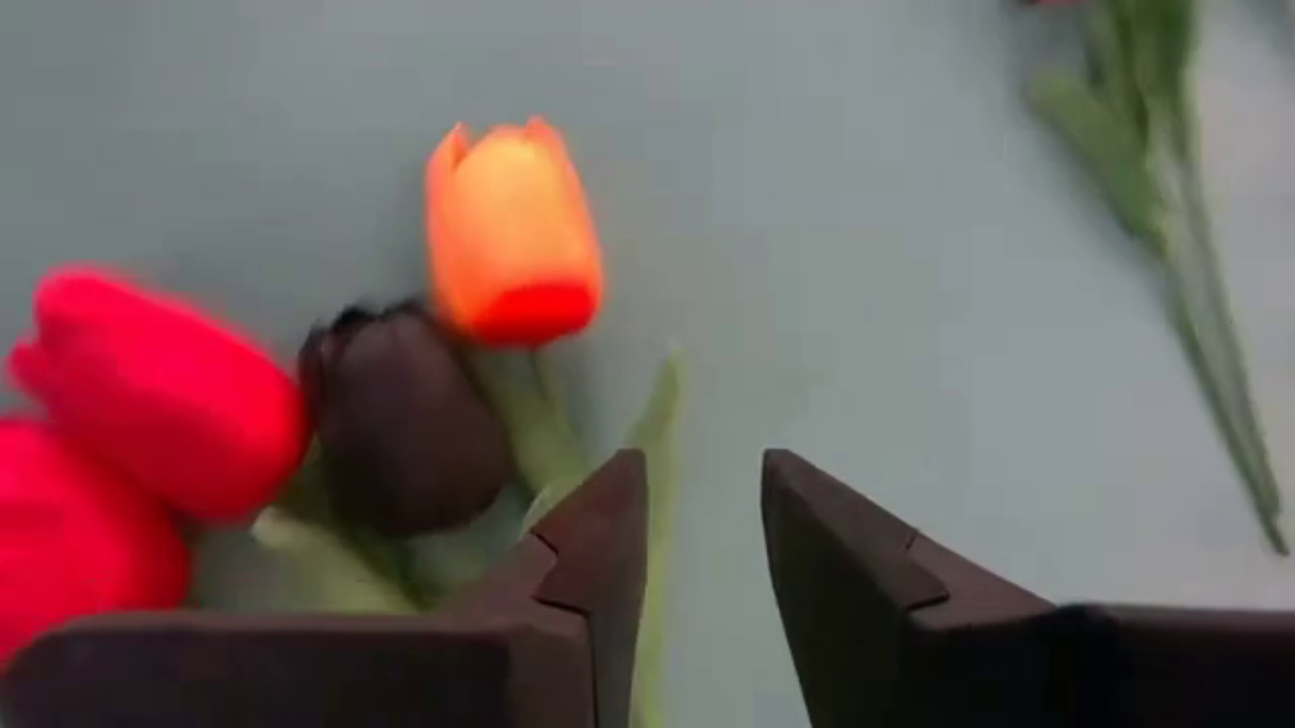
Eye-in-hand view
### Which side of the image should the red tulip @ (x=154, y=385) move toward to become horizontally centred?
right

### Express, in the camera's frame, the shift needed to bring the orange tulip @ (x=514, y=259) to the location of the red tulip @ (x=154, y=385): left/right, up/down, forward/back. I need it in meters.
0.05 meters left, then 0.02 meters down, then 0.02 meters back

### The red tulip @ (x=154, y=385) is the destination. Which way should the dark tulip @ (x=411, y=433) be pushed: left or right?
left

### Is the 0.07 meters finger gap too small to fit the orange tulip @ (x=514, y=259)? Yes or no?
no

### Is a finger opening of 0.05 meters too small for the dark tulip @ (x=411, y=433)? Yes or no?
no

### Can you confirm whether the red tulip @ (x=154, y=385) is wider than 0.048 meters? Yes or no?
no

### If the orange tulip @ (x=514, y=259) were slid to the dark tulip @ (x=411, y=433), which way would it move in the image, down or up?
down

